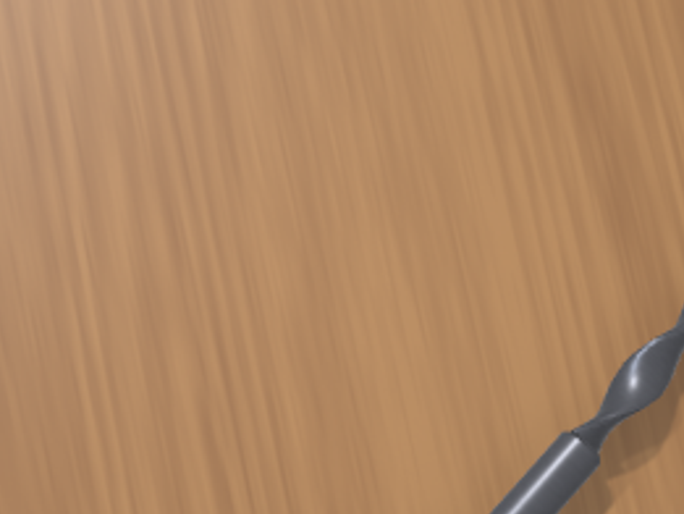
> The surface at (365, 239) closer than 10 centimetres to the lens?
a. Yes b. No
b. No
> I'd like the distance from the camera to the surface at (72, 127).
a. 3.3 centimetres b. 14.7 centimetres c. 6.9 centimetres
b. 14.7 centimetres
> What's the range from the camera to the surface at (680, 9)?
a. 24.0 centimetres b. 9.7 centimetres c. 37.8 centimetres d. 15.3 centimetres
d. 15.3 centimetres
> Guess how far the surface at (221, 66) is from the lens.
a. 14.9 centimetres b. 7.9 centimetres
a. 14.9 centimetres
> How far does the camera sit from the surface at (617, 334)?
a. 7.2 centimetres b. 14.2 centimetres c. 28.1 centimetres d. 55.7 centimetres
b. 14.2 centimetres
